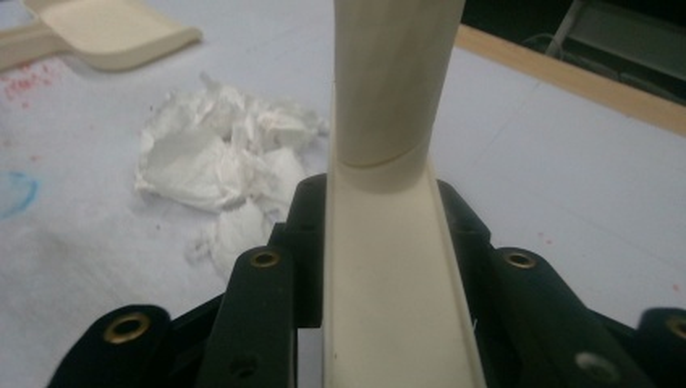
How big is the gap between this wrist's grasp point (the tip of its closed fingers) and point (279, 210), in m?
0.120

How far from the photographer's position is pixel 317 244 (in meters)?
0.080

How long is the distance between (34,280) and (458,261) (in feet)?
0.720

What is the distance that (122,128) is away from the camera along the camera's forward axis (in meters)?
0.264

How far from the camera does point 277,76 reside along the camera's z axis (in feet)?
1.049

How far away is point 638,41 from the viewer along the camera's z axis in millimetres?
1246

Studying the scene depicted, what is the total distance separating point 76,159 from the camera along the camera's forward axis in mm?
242

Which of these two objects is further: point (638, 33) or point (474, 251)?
point (638, 33)

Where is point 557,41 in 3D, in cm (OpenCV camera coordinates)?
(84.4, -60.0, 137.0)

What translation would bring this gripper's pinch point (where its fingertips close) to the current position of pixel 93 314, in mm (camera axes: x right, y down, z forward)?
(-134, 54, 63)

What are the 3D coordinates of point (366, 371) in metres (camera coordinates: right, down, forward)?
(0.004, 0.032, 0.063)

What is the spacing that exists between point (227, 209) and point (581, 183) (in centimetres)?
24.9

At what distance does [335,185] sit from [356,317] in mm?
36

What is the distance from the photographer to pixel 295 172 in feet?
0.797

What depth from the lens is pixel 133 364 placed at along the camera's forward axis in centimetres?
5.1

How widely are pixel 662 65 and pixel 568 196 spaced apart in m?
1.470

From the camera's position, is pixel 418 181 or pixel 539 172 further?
pixel 539 172

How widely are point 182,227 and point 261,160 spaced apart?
0.070m

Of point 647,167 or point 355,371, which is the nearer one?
point 355,371

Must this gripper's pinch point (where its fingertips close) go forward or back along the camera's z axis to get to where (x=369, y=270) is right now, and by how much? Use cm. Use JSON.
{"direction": "back", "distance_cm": 3.6}

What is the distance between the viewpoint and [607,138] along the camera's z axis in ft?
0.947

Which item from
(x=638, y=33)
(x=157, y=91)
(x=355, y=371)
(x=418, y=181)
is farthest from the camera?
(x=638, y=33)

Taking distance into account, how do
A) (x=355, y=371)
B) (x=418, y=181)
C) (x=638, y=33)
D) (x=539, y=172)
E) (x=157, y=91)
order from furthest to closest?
(x=638, y=33)
(x=157, y=91)
(x=539, y=172)
(x=418, y=181)
(x=355, y=371)

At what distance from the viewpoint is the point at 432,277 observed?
0.075m

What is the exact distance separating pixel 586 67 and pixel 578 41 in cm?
11.4

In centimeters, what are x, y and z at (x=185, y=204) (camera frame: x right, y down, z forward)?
(-10.0, 0.7, 22.3)

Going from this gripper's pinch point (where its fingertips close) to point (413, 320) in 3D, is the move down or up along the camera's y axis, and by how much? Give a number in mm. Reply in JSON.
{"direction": "down", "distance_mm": 18}
